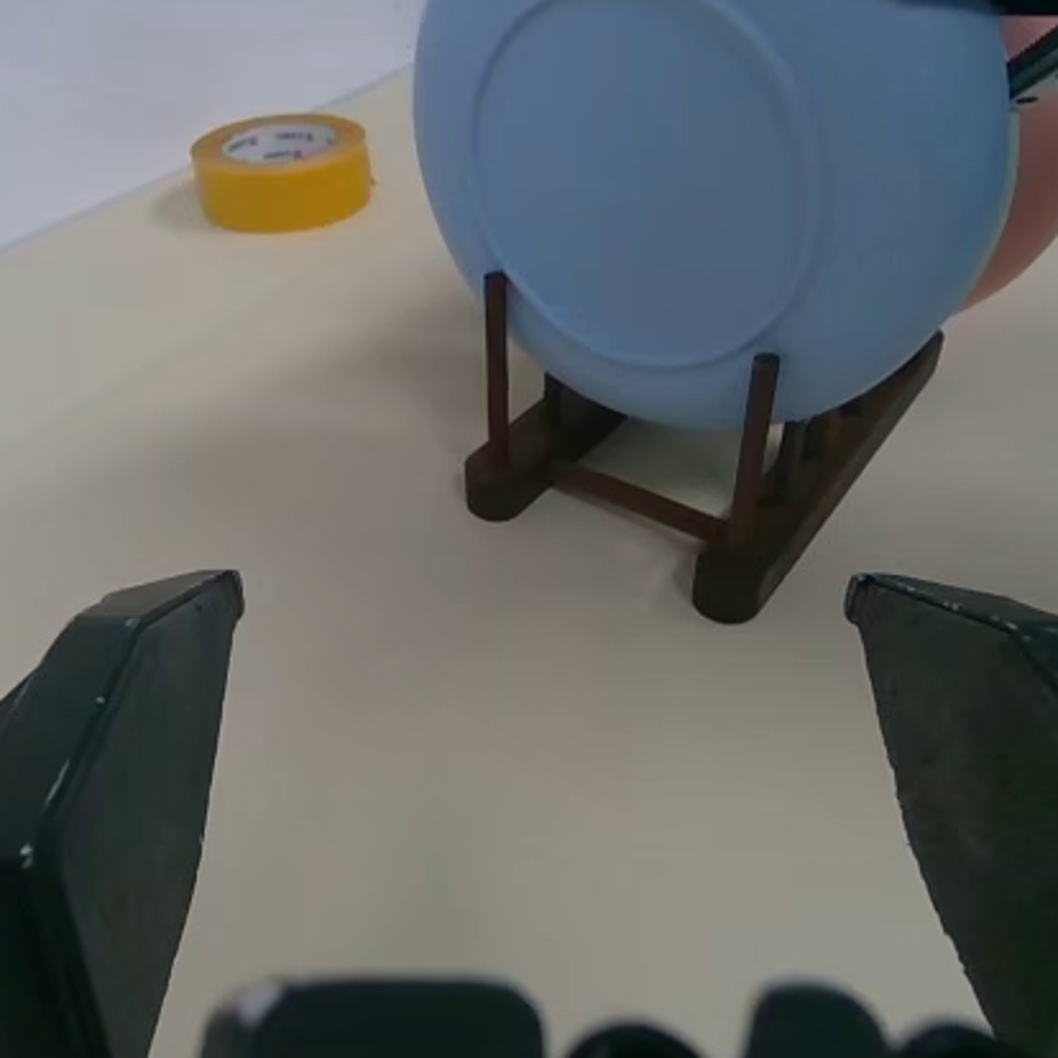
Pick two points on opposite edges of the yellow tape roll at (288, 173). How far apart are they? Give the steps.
Actual size: about 9.6 cm
Edges: (196, 180), (369, 167)
Size in the image = sqrt((369 - 196)^2 + (180 - 167)^2) = 173 px
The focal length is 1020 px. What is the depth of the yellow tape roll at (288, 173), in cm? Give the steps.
Distance = focal length * actual size / size in the image = 1020 * 9.6 / 173 = 56.6 cm
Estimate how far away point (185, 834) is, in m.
0.08
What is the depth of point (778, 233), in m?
0.25
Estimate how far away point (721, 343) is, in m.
0.27
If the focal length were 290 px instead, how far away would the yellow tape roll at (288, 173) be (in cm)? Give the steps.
Distance = focal length * actual size / size in the image = 290 * 9.6 / 173 = 16.1 cm
